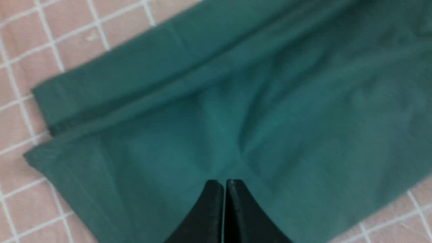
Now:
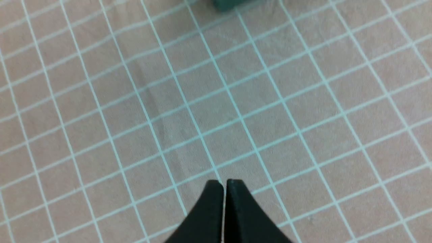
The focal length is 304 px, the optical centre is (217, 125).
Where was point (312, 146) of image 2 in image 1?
out of view
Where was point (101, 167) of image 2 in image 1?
out of view
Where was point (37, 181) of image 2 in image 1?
out of view
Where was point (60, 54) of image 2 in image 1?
out of view
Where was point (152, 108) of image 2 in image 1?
out of view
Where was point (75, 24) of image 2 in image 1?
out of view
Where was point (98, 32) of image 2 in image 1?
out of view
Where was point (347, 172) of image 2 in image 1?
out of view
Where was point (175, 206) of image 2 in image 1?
out of view
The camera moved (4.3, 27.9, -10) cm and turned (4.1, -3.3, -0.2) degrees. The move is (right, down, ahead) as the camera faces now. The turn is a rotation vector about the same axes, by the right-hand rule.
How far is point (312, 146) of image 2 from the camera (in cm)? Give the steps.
In image 1: out of view, so can't triangulate
Estimated depth ≈ 31.1 cm
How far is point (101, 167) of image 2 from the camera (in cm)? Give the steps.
In image 1: out of view, so can't triangulate
Estimated depth ≈ 33.8 cm
